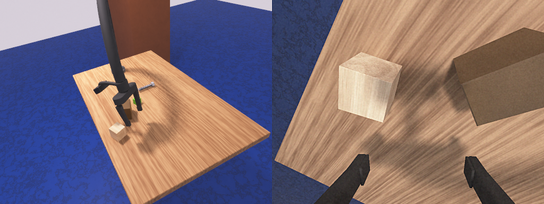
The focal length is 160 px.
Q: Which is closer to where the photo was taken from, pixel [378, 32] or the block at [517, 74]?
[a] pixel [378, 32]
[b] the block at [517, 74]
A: b
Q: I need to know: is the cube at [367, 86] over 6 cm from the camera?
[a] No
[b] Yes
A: b
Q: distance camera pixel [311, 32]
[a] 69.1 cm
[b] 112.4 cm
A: b
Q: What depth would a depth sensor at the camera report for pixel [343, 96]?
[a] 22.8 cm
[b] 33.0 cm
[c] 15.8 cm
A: c
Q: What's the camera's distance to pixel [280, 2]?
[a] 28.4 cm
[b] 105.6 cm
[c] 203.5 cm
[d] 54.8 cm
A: b
